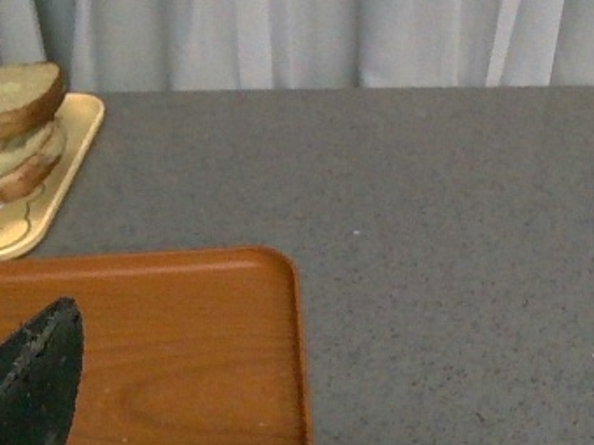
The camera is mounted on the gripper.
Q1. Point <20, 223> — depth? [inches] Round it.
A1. 20 inches

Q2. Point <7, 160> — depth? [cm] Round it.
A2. 47 centimeters

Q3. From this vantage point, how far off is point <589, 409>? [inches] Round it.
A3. 15 inches

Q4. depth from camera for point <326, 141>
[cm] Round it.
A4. 60 centimeters

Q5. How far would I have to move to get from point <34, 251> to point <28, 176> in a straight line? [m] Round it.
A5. 0.06 meters

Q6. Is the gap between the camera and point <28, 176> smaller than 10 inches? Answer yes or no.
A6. No

